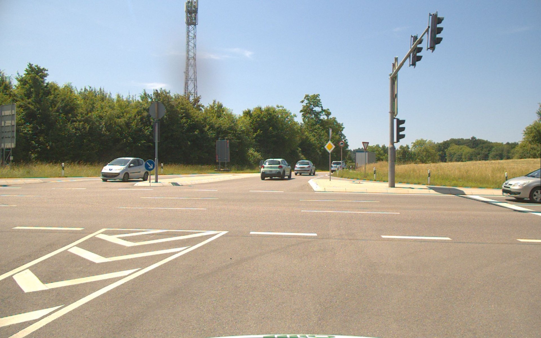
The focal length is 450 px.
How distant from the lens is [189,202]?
16402mm

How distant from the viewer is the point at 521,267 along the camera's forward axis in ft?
23.4

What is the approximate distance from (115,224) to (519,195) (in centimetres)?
1559

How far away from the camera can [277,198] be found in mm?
17979

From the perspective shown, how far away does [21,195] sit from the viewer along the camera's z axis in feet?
62.4

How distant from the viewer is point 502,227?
456 inches

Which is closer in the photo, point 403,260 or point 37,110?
point 403,260

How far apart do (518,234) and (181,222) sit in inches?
315

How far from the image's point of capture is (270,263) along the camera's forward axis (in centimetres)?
715

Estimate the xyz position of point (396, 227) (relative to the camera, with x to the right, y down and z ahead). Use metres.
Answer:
(3.01, 1.44, 11.23)

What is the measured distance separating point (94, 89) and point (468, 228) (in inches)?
2338

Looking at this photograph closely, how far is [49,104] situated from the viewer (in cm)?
5192

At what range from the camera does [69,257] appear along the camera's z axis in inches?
292

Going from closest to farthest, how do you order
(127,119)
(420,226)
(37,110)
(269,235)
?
1. (269,235)
2. (420,226)
3. (37,110)
4. (127,119)

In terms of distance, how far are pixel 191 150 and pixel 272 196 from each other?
46.0 metres

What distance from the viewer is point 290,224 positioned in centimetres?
1143

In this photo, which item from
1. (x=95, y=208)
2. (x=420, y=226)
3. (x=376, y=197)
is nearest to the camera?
(x=420, y=226)

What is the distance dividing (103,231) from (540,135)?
84.0 m

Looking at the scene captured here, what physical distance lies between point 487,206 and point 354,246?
385 inches

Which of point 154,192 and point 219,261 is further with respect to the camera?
point 154,192

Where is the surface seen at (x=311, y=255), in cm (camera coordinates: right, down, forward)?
(63, 147, 783)

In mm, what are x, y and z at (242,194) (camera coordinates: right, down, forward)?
(-1425, 1169, 19767)

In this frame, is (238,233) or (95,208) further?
(95,208)
